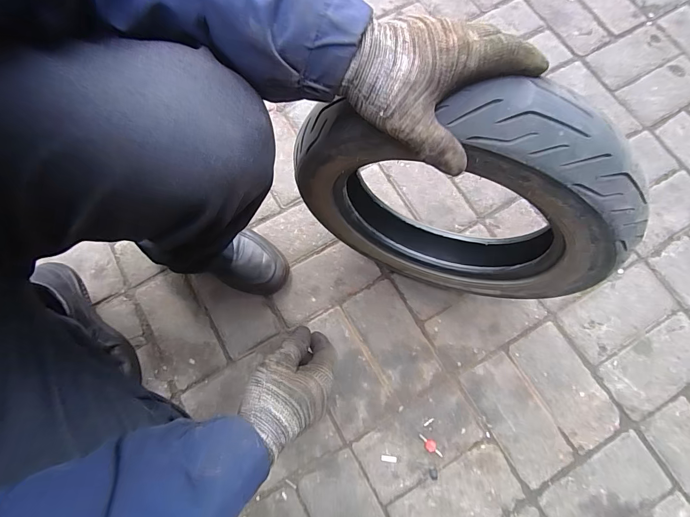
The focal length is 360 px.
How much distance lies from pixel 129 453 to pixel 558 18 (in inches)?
42.48

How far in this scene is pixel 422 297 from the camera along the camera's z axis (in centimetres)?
63.2

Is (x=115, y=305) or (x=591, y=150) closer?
(x=591, y=150)

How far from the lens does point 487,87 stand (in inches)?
10.66

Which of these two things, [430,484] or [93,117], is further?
[430,484]

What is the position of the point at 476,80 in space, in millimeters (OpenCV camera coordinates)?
(97, -132, 268)

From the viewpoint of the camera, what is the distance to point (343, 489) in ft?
1.811

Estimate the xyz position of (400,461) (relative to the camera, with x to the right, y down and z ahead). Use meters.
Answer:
(0.085, 0.312, 0.558)

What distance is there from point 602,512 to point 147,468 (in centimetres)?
63.8

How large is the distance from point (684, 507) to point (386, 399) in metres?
0.471

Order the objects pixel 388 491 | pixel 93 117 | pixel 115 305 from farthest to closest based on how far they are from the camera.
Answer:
pixel 115 305
pixel 388 491
pixel 93 117

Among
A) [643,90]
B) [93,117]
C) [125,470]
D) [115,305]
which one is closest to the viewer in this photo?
[93,117]

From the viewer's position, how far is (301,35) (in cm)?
23.9

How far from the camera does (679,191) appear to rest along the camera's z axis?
0.690m

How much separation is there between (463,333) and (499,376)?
88mm

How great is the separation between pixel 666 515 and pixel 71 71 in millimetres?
879

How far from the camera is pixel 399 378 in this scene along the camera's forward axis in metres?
0.594

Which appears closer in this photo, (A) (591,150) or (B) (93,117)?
(B) (93,117)

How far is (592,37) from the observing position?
2.609 feet

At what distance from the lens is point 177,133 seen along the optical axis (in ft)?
0.707

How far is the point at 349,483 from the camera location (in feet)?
1.814

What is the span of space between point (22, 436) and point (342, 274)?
0.447 m

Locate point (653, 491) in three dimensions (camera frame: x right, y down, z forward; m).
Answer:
(0.465, 0.352, 0.549)
